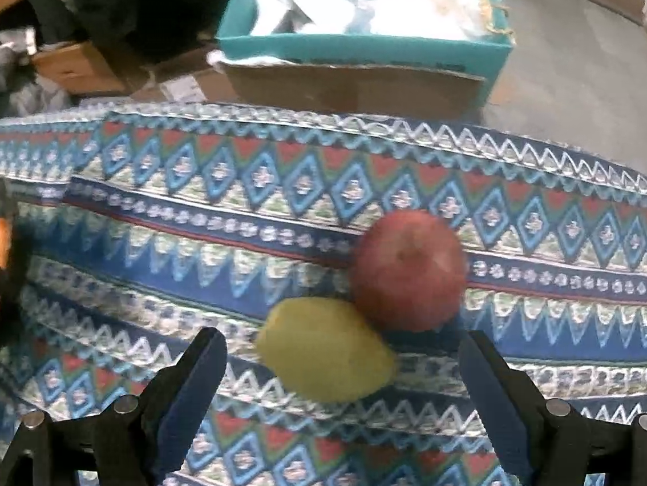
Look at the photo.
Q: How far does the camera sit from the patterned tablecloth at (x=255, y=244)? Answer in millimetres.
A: Around 255mm
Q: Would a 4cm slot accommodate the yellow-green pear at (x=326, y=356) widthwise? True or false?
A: False
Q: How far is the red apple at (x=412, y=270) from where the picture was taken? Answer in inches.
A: Around 7.4in
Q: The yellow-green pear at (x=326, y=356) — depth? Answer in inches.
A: Around 7.2in
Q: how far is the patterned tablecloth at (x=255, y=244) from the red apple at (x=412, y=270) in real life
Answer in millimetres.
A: Around 123mm
